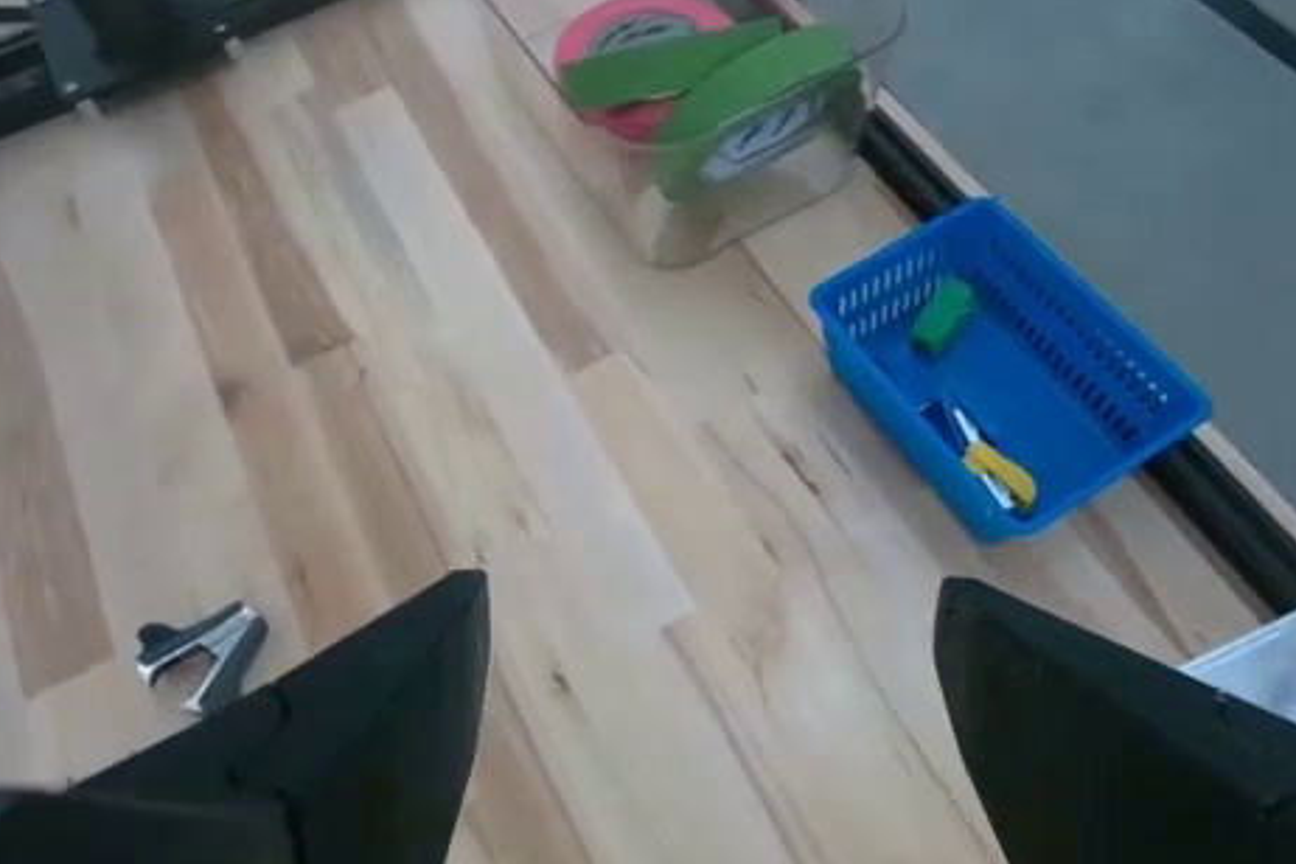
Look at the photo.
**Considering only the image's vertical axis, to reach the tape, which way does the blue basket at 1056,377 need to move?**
Up

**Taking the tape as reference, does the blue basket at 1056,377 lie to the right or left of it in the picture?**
Right

